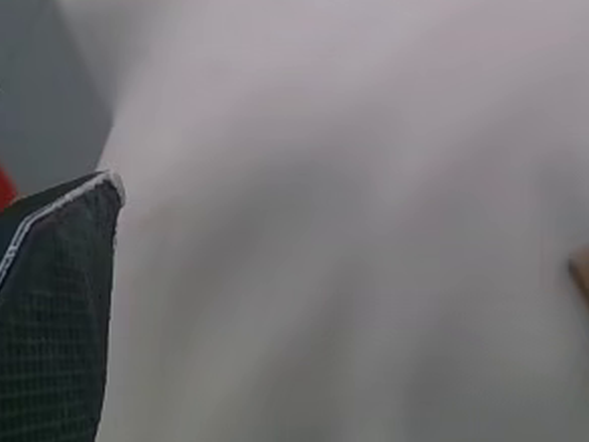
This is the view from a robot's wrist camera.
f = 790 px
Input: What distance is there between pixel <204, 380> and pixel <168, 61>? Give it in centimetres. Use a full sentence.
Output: The distance from pixel <204, 380> to pixel <168, 61> is 6.7 centimeters.
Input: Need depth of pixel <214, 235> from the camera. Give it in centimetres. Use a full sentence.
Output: Pixel <214, 235> has a depth from the camera of 14.5 centimeters.
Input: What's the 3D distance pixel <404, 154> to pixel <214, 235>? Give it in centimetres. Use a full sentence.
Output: The segment joining pixel <404, 154> and pixel <214, 235> has a length of 3.9 centimeters.
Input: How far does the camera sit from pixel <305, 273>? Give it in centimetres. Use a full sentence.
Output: From the lens, pixel <305, 273> is about 14.1 centimeters away.
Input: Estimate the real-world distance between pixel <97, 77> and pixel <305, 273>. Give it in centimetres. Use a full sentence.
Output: A string stretched from pixel <97, 77> to pixel <305, 273> would measure 6.2 centimeters.
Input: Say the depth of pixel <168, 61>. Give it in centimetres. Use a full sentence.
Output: From the lens, pixel <168, 61> is about 16.4 centimeters away.
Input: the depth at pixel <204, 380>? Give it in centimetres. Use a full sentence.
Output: In camera coordinates, pixel <204, 380> has a depth of 13.4 centimeters.
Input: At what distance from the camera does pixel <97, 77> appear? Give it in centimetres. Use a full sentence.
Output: Pixel <97, 77> appears at a camera distance of 16.3 centimeters.
